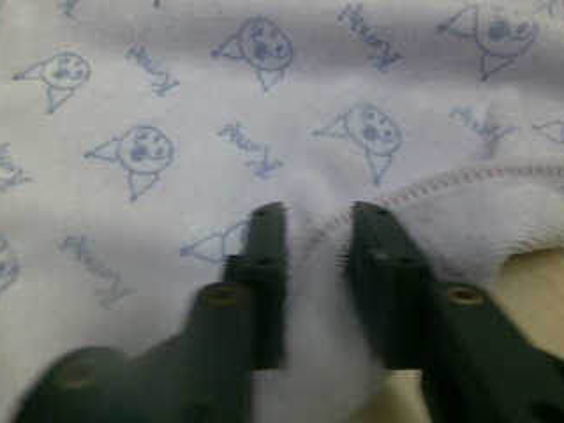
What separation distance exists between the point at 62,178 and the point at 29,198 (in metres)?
0.01

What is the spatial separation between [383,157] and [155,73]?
0.11 meters

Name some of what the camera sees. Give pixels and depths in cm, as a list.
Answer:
- stitched hem (478, 177): 11.5 cm

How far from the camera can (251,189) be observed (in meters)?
0.14

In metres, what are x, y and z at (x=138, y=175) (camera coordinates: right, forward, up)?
(-0.053, 0.143, 0.013)

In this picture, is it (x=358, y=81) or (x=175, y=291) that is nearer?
(x=175, y=291)

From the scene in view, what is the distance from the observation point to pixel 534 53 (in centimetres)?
15.1

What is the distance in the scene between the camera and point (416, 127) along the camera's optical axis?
0.15 meters

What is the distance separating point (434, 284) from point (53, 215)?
12.2cm

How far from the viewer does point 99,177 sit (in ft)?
0.47

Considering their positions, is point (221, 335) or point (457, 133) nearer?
point (221, 335)

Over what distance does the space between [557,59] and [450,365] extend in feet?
0.48

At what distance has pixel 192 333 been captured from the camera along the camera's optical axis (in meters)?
0.06

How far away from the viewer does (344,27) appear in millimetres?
163

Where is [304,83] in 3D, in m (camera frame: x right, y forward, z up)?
(0.010, 0.167, 0.056)

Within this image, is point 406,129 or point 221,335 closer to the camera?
point 221,335

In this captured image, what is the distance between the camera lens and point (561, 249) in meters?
0.11

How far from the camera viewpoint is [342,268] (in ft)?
0.35
